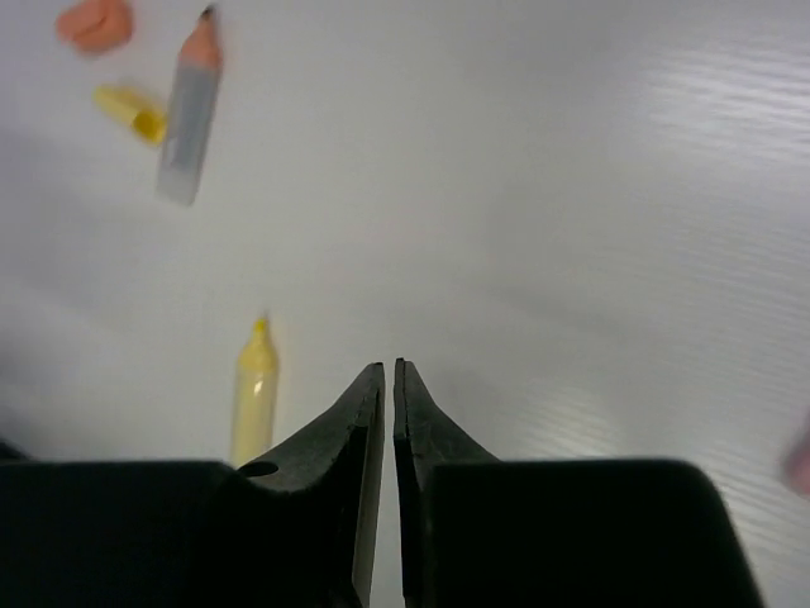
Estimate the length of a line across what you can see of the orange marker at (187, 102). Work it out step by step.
Physical span ≈ 2.3 cm
Edges: (172, 99), (213, 107)
Apparent span = √((213 - 172)² + (107 - 99)²) = 42 px
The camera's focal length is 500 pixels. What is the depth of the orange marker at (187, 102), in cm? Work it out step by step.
Depth = focal length · physical span / apparent span = 500 · 2.3 / 42 = 27.4 cm
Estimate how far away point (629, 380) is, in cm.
20.8
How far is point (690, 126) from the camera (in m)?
0.18
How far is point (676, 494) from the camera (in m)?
0.03
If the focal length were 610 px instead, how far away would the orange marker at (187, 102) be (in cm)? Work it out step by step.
Depth = focal length · physical span / apparent span = 610 · 2.3 / 42 = 33.4 cm
